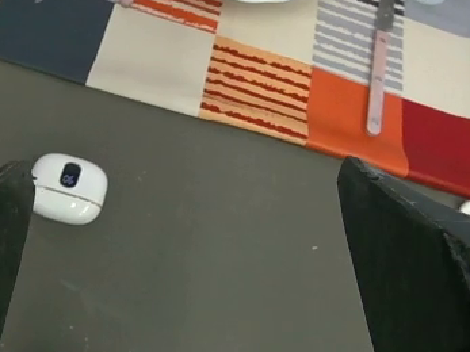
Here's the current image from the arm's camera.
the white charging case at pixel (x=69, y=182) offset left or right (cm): 8 left
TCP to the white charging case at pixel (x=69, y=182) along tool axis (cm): 11
